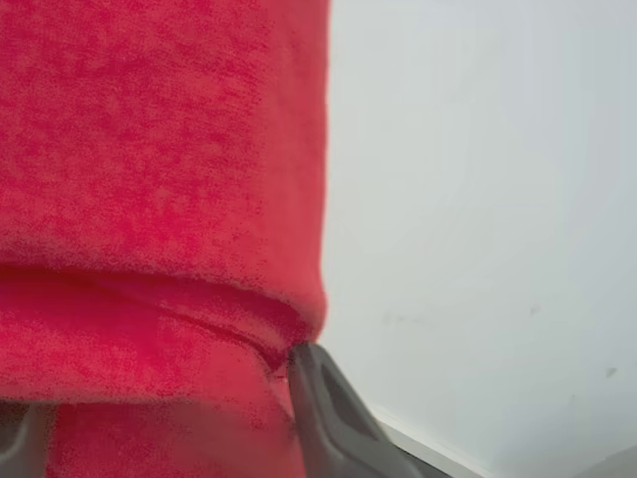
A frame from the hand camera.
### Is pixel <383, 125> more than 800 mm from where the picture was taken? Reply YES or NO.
NO

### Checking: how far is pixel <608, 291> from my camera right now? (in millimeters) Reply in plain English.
The camera is separated from pixel <608, 291> by 584 mm.

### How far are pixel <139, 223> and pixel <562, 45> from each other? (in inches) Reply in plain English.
Between pixel <139, 223> and pixel <562, 45>, the distance is 21.1 in.

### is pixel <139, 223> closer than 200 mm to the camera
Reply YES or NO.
YES

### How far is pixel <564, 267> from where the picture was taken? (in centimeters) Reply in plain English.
From the lens, pixel <564, 267> is about 59.2 cm away.

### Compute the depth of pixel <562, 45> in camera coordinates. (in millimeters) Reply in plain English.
Pixel <562, 45> appears at a camera distance of 549 mm.

